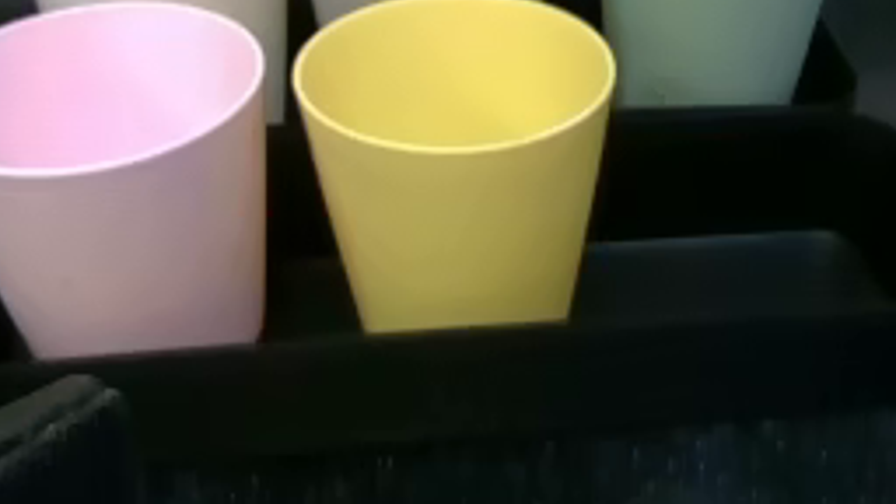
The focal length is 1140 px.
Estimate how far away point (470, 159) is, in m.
0.238
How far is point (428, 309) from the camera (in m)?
0.267
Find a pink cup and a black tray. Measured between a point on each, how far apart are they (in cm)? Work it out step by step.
Pink cup: pixel (89, 117), depth ≈ 28.5 cm
Black tray: pixel (782, 260), depth ≈ 34.6 cm
Difference in the image plane ≈ 18.9 cm
Depth difference = 34.6 - 28.5 = 6.1 cm
Straight-line distance = √(difference in the image plane² + depth difference²) = √(18.9² + 6.1²) = 19.9 cm
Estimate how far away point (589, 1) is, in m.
0.395
